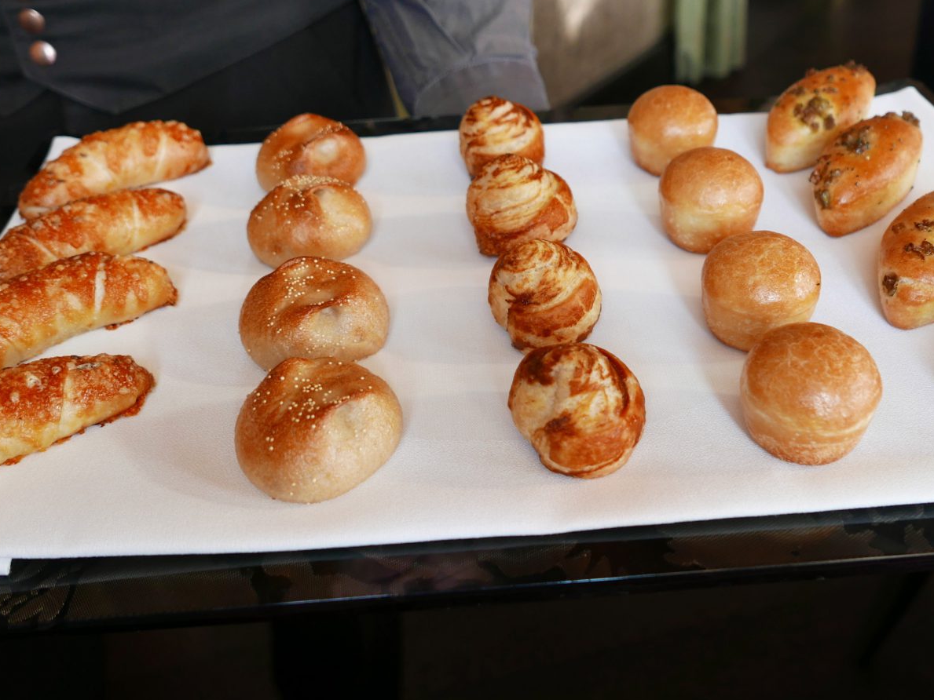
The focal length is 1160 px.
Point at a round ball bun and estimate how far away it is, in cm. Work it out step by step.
Pixel: (316, 428)
Opposite edges: (237, 457), (398, 400)
Size in the image = √((398 - 237)² + (457 - 400)²) = 171 px
True size ≈ 6.0 cm
Distance from the camera = focal length × true size / size in the image = 1160 × 6.0 / 171 = 40.7 cm
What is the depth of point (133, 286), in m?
0.491
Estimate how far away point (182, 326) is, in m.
0.493
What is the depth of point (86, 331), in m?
0.492
